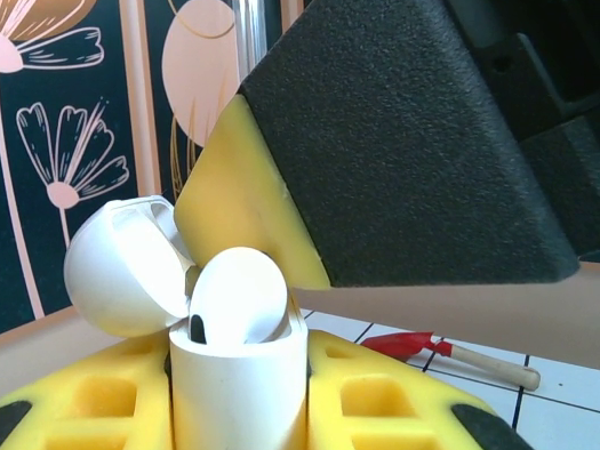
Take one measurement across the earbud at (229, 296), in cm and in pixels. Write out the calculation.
Physical size ≈ 1.5 cm
Opposite edges: (192, 296), (287, 296)
Apparent size = 287 - 192 = 95 px
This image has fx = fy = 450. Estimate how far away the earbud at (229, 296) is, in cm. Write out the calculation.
Depth = focal length * physical size / apparent size = 450 * 1.5 / 95 = 7.1 cm
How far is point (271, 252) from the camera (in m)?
0.080
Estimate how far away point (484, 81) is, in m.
0.065
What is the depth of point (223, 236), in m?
0.090
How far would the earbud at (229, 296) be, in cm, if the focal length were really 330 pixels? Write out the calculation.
Depth = focal length * physical size / apparent size = 330 * 1.5 / 95 = 5.2 cm
